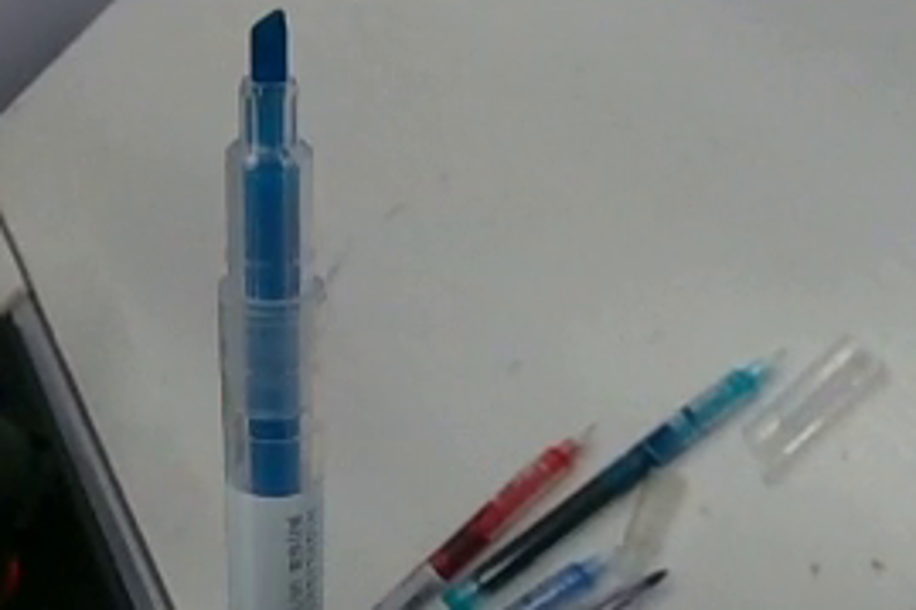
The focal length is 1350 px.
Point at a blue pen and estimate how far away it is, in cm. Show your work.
Position in the image: (669, 441)
Edge pixels: (451, 604), (770, 365)
Apparent span = sqrt((770 - 451)^2 + (604 - 365)^2) = 399 px
Physical span: about 11.6 cm
Depth = focal length * physical span / apparent span = 1350 * 11.6 / 399 = 39.2 cm
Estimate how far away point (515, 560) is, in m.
0.402
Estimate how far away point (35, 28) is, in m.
0.724
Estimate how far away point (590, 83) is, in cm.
47.1
